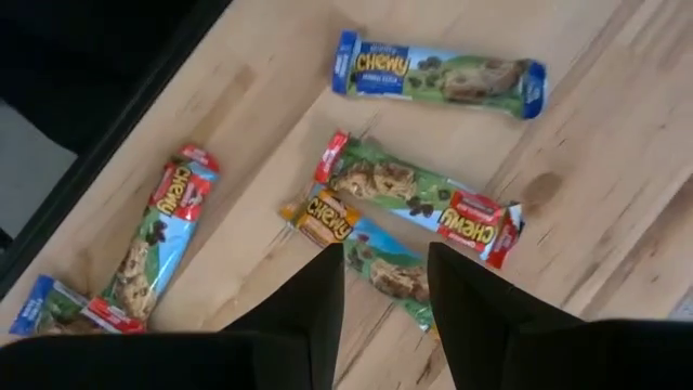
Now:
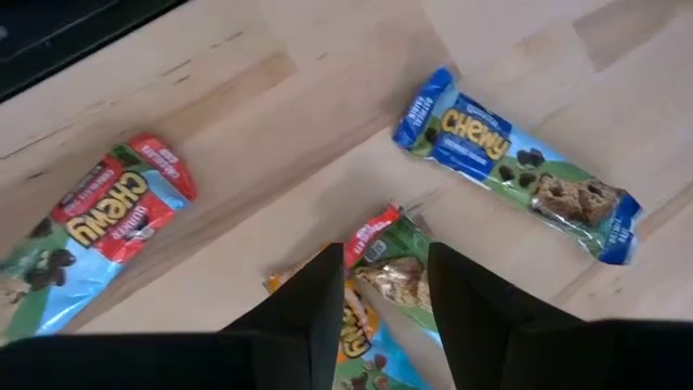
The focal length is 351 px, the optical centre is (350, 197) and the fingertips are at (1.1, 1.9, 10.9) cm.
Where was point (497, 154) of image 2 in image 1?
[402, 71]
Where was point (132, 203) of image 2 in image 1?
[185, 183]
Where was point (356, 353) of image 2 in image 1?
[343, 235]
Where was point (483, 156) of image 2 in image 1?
[393, 76]
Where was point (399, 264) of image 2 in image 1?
[355, 169]
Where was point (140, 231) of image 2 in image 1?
[195, 198]
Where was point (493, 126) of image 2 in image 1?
[393, 53]
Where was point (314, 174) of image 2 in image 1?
[290, 133]
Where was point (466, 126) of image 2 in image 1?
[373, 61]
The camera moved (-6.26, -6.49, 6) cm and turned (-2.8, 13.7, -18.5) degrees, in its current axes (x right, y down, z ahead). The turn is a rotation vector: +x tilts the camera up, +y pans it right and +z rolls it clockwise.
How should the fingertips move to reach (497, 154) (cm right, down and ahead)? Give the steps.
In image 1: (402, 71)
Lens distortion: small
With the camera's turn undone = (402, 71) rotated by (2.8, -13.7, 18.5) degrees = (359, 64)
Disparity in x = 359 - 497 = -138 px
Pixels from centre = 359 - 350 = 9 px
Depth = (focal length * move right - pixels from centre * move ahead) / disparity = (351 * (-6.26) - 9 * 6) / (-138) = (-2197.26 - 54) / (-138) = -2251.26 / (-138) = 16.3 cm
Right of the camera = (x - centre x) * depth / focal length = (497 - 350) * 16.3 / 351 = 6.8 cm
Down from the camera = (y - centre y) * depth / focal length = (154 - 197) * 16.3 / 351 = -2.0 cm
From the fingertips = (right, down, depth) - fingertips = (6.8, -2.0, 16.3) - (1.1, 1.9, 10.9) = (5.7, -3.9, 5.4) cm
Would the fingertips close on that exact spot? no
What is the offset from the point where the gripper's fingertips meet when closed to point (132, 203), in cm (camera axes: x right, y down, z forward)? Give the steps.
In image 1: (185, 183)
Lens distortion: small
With the camera's turn undone = (185, 183) rotated by (2.8, -13.7, 18.5) degrees = (86, 87)
Disparity in y = 87 - 203 = -116 px
Pixels from centre = 87 - 197 = -110 px
Depth = (focal length * move down - pixels from centre * move ahead) / disparity = (351 * (-6.49) - (-110) * 6) / (-116) = (-2277.99 - (-660)) / (-116) = -1617.99 / (-116) = 13.9 cm
Right of the camera = (x - centre x) * depth / focal length = (132 - 350) * 13.9 / 351 = -8.6 cm
Down from the camera = (y - centre y) * depth / focal length = (203 - 197) * 13.9 / 351 = 0.2 cm
From the fingertips = (right, down, depth) - fingertips = (-8.6, 0.2, 13.9) - (1.1, 1.9, 10.9) = (-9.7, -1.7, 3.0) cm
Would the fingertips close on that exact spot? no
